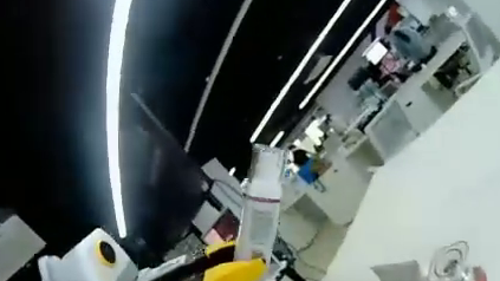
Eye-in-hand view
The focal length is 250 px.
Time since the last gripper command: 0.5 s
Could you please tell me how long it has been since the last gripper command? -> 0.5 seconds
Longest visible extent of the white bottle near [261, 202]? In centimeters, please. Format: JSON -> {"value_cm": 8.8}
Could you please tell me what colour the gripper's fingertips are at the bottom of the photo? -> Yellow or orange-yellow
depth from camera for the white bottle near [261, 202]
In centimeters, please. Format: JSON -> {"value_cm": 18.7}
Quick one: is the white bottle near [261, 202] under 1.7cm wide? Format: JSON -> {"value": false}
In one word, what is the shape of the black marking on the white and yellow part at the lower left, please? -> Round
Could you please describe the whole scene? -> The photo shows a tilted view of a cluttered indoor workspace, with long bright strip lights across a dark ceiling. A gripper with yellow parts is at the bottom, by an upright clear and whitish container. A broad pale surface lies on the right, with desks and assorted items in the background.
